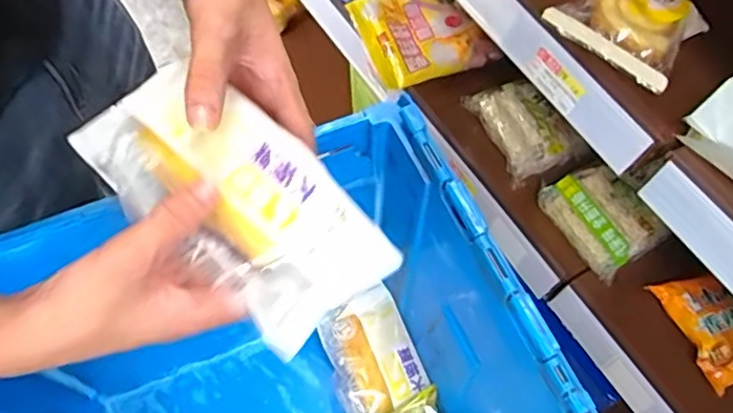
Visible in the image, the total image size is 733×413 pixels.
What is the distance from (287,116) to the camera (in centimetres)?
38.5

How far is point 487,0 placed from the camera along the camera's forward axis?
0.62 meters

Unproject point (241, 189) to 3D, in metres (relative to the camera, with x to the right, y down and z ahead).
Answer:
(-0.069, -0.008, 0.348)

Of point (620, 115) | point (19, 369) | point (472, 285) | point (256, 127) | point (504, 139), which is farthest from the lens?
point (504, 139)

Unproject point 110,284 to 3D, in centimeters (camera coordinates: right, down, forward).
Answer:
(-12.4, 3.9, 30.2)

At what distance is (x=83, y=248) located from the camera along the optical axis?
0.45 metres

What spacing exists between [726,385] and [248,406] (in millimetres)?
543

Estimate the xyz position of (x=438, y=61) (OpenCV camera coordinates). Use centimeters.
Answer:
(10.4, -20.2, 88.6)

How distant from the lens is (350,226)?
0.34 m

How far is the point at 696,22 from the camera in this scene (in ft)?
1.86

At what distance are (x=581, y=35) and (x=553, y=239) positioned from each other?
32.7 centimetres

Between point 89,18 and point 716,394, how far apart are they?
0.76 metres

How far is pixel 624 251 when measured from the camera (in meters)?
0.73

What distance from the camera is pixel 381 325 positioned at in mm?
646

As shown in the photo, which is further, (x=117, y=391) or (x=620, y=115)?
(x=117, y=391)

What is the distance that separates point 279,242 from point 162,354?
1.399ft

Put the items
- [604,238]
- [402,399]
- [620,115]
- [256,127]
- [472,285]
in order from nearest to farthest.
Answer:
[256,127]
[472,285]
[620,115]
[402,399]
[604,238]

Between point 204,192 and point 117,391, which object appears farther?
point 117,391

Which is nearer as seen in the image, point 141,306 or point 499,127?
point 141,306

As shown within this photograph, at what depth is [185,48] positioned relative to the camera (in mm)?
1691

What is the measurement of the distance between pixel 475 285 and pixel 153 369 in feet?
1.35

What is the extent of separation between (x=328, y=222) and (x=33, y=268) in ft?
0.81

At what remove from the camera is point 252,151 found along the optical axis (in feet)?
1.17
